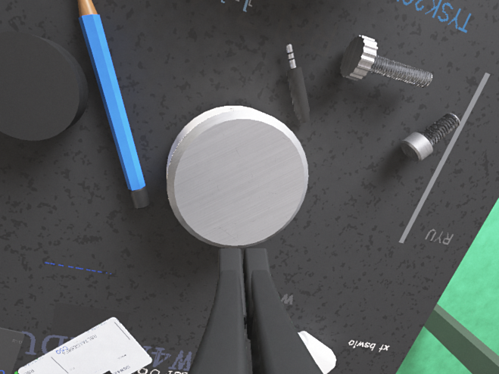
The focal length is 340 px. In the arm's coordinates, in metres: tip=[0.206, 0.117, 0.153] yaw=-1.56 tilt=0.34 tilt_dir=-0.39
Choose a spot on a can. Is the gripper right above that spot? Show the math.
Can: at (235, 176)
Where the gripper would land: (217, 199)
Error right in the image ≈ 0.010 m
Error up in the image ≈ 0.014 m
Image right, in the arm's axes = (cos(yaw), sin(yaw)) = (cos(-1.56), sin(-1.56)) = (0.011, -1.000)
Image up, in the arm's axes = (-sin(yaw), cos(yaw)) = (1.000, 0.011)
Move = error right × image right + error up × image up = 0.010 × (0.011, -1.000) + 0.014 × (1.000, 0.011) = (0.014, -0.010) m
Goal = tip + move = (0.206, 0.117) + (0.014, -0.010) = (0.220, 0.107) m
Length of the move = √(0.014² + (-0.010)²) = 0.017 m
Lined up (within 0.02 m)? 0.017 < 0.02, so yes
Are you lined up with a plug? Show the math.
Plug: at (297, 88)
Where the gripper would land: (217, 199)
Error right in the image ≈ 0.053 m
Error up in the image ≈ 0.060 m
Image right, in the arm's axes = (cos(yaw), sin(yaw)) = (cos(-1.56), sin(-1.56)) = (0.011, -1.000)
Image up, in the arm's axes = (-sin(yaw), cos(yaw)) = (1.000, 0.011)
Move = error right × image right + error up × image up = 0.053 × (0.011, -1.000) + 0.060 × (1.000, 0.011) = (0.061, -0.052) m
Goal = tip + move = (0.206, 0.117) + (0.061, -0.052) = (0.267, 0.065) m
Length of the move = √(0.061² + (-0.052)²) = 0.080 m
Lined up (within 0.02 m)? 0.080 ≥ 0.02, so no
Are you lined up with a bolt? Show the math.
Bolt: at (366, 60)
Where the gripper would land: (217, 199)
Error right in the image ≈ 0.088 m
Error up in the image ≈ 0.076 m
Image right, in the arm's axes = (cos(yaw), sin(yaw)) = (cos(-1.56), sin(-1.56)) = (0.011, -1.000)
Image up, in the arm's axes = (-sin(yaw), cos(yaw)) = (1.000, 0.011)
Move = error right × image right + error up × image up = 0.088 × (0.011, -1.000) + 0.076 × (1.000, 0.011) = (0.077, -0.087) m
Goal = tip + move = (0.206, 0.117) + (0.077, -0.087) = (0.283, 0.030) m
Length of the move = √(0.077² + (-0.087)²) = 0.116 m
Lined up (within 0.02 m)? 0.116 ≥ 0.02, so no
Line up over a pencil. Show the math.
Pencil: at (113, 101)
Where the gripper would land: (217, 199)
Error right in the image ≈ -0.056 m
Error up in the image ≈ 0.054 m
Image right, in the arm's axes = (cos(yaw), sin(yaw)) = (cos(-1.56), sin(-1.56)) = (0.011, -1.000)
Image up, in the arm's axes = (-sin(yaw), cos(yaw)) = (1.000, 0.011)
Move = error right × image right + error up × image up = -0.056 × (0.011, -1.000) + 0.054 × (1.000, 0.011) = (0.053, 0.057) m
Goal = tip + move = (0.206, 0.117) + (0.053, 0.057) = (0.259, 0.174) m
Length of the move = √(0.053² + 0.057²) = 0.078 m
Lined up already (within 0.02 m)? 0.078 ≥ 0.02, so no
